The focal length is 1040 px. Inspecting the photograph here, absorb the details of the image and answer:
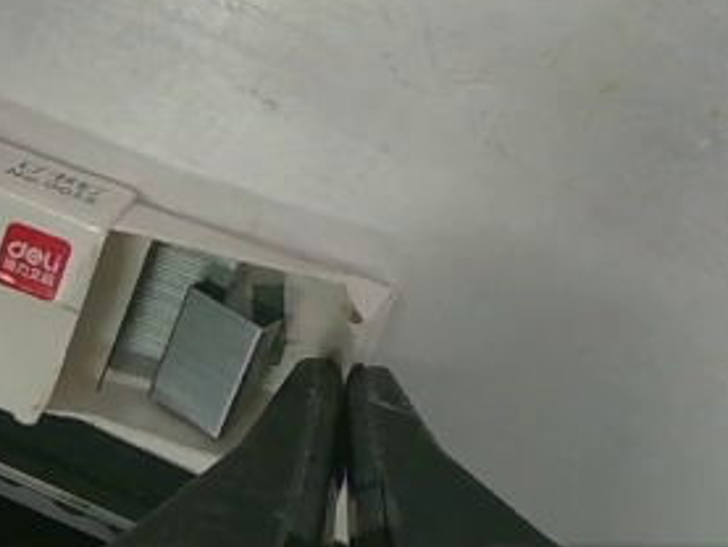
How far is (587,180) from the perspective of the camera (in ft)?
0.446

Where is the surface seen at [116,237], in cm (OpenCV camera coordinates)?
(-3.3, -0.5, 13.7)

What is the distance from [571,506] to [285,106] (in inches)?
2.91

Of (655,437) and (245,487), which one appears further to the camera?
(655,437)

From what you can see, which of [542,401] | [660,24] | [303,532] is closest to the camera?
[303,532]

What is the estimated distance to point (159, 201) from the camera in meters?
0.144

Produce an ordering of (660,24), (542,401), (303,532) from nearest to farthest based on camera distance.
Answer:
(303,532), (660,24), (542,401)

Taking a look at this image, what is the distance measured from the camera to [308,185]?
14.1cm

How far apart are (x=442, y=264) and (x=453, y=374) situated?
0.057 feet

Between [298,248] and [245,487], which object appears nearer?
[245,487]

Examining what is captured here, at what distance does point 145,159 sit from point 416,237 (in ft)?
0.127

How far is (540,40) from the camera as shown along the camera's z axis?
5.10 inches

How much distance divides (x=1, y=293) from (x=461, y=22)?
6.8 cm

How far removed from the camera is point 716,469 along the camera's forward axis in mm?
152

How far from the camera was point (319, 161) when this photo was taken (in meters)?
0.139

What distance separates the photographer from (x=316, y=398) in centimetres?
12.6

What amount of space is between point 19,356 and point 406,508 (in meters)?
0.066

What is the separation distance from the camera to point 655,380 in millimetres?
147

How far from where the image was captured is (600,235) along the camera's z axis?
139 millimetres

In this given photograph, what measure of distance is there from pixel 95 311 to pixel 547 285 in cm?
6.2

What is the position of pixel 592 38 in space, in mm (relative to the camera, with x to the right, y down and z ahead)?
(29, -29, 129)

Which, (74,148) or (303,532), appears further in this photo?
(74,148)

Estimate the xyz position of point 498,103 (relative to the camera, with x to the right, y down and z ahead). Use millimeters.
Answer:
(17, -22, 133)
